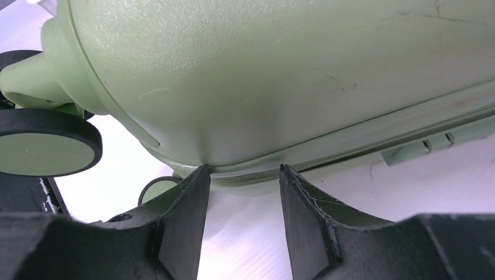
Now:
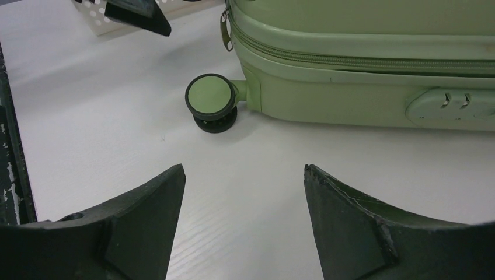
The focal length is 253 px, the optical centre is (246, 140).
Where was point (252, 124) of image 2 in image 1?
hidden
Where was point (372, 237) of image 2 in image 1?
on the gripper
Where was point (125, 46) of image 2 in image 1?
hidden
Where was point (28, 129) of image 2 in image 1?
hidden
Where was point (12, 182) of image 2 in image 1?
[47, 195]
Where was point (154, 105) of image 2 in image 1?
hidden
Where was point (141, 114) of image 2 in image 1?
hidden
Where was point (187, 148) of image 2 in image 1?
hidden
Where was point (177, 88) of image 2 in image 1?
hidden
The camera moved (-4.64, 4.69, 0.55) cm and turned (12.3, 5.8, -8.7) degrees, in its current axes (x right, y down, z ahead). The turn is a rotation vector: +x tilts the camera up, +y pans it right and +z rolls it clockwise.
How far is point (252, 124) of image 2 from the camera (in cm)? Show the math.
Match in image 1: hidden, so can't triangulate
Depth ≈ 31.5 cm
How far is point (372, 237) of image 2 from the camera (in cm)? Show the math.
Match in image 1: it moves with the camera, so can't triangulate
Depth ≈ 6.9 cm
